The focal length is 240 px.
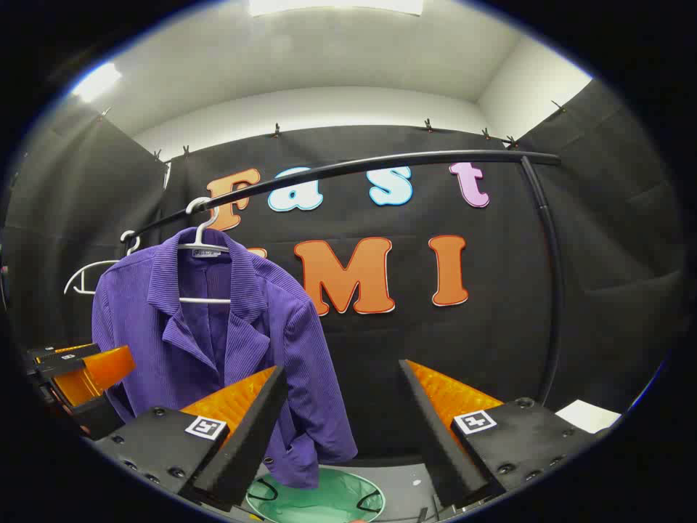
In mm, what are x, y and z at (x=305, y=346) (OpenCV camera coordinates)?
(-75, 170, 381)

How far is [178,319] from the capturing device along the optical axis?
0.281m

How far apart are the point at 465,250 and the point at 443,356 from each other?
522 mm

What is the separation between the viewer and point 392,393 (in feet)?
2.706

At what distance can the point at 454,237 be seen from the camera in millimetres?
945

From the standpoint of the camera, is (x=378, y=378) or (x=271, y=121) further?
(x=271, y=121)

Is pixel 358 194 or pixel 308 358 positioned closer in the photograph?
pixel 308 358

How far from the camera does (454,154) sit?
0.244m

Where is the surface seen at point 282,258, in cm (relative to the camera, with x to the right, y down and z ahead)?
(-27.0, -1.2, 92.6)

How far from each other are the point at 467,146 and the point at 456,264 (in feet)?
2.541

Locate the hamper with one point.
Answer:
(316,501)

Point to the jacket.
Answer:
(211, 356)

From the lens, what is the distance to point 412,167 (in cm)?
99.8

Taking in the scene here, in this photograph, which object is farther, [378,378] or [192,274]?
[378,378]

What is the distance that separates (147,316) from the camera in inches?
10.06

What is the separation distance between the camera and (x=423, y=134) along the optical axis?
1.038 metres

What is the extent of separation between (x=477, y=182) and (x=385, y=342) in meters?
0.968

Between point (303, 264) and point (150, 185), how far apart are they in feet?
3.231

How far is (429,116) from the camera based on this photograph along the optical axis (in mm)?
1116
